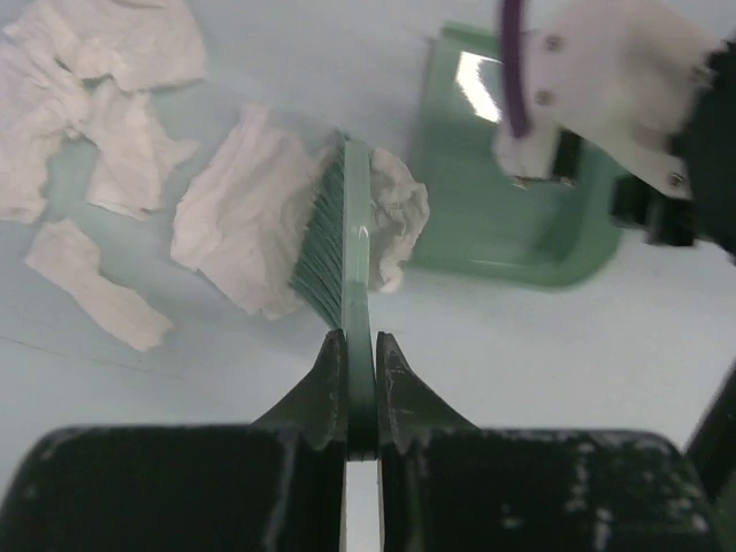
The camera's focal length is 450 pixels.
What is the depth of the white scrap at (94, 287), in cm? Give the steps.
Actual size ≈ 9.8 cm
Endpoints: (39, 232), (153, 347)
Size in the image = sqrt((153 - 39)^2 + (347 - 232)^2) = 162 px
Distance from the camera = focal length * actual size / size in the image = 450 * 9.8 / 162 = 27.2 cm
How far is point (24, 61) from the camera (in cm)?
25.5
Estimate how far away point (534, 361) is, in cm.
30.5
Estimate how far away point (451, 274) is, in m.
0.291
